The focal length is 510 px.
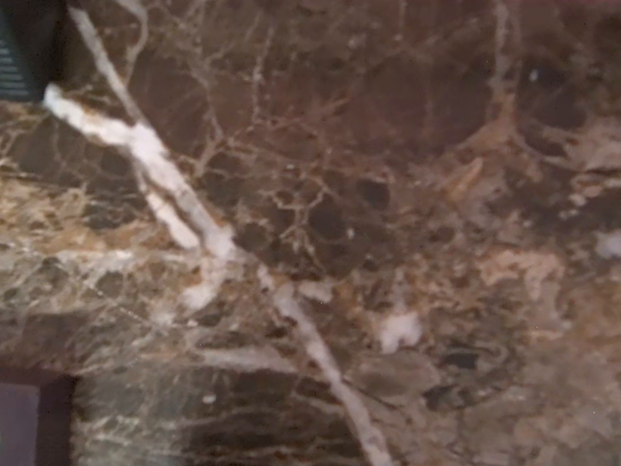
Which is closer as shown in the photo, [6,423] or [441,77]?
[6,423]

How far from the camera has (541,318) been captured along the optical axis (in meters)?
0.110

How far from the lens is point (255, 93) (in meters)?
0.112

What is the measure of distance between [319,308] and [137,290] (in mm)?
40

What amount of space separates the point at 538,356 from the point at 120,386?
87 millimetres

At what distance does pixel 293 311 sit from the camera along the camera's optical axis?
109 millimetres

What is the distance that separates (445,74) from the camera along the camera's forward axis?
112 mm

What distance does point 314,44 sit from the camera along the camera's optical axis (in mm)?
112

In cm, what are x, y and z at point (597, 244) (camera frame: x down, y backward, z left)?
(0.3, -11.1, -5.5)

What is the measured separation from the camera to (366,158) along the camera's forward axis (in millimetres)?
111

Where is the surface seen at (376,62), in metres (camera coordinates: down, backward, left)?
(-0.033, -0.112, -0.013)

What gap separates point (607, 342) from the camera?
11.0 cm

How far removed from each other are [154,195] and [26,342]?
1.71 inches

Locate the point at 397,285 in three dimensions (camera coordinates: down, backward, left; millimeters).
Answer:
(10, -109, -17)

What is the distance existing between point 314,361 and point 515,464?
0.044m

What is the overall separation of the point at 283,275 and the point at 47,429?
0.057 meters

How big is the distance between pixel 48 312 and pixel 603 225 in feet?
0.384

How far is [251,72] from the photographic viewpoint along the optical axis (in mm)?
112

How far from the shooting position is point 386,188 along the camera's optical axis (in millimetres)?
111
